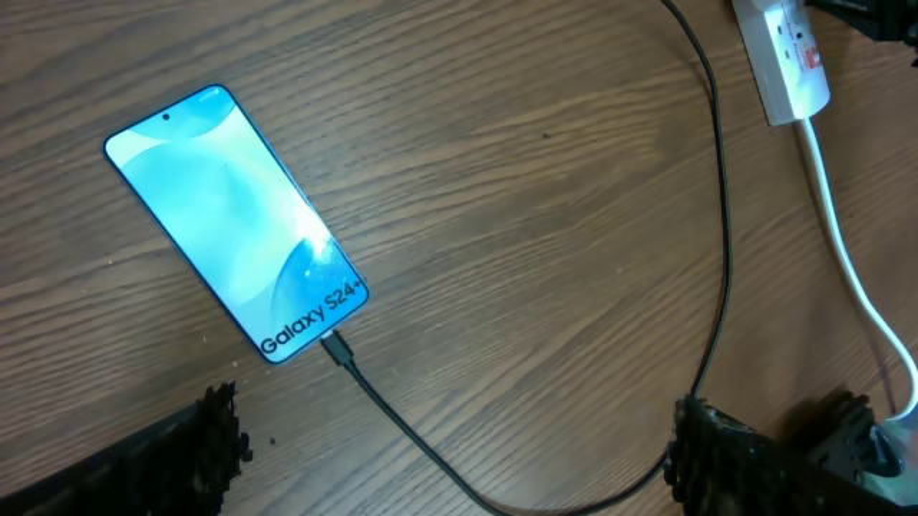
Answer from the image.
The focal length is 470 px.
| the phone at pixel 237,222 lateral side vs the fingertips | Left |
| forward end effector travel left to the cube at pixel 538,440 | Not in the image |
